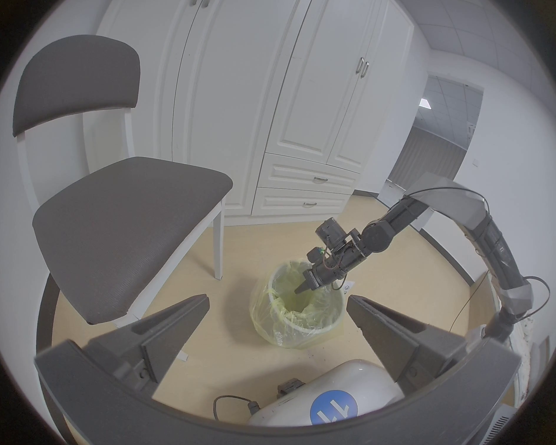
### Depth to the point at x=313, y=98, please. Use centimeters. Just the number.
58.1

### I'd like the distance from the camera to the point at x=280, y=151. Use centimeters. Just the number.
70.4

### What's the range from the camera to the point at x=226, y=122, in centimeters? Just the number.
52.7

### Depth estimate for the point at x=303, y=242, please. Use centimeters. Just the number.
94.7

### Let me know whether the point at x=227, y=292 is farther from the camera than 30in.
nope

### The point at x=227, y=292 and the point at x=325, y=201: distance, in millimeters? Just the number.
857

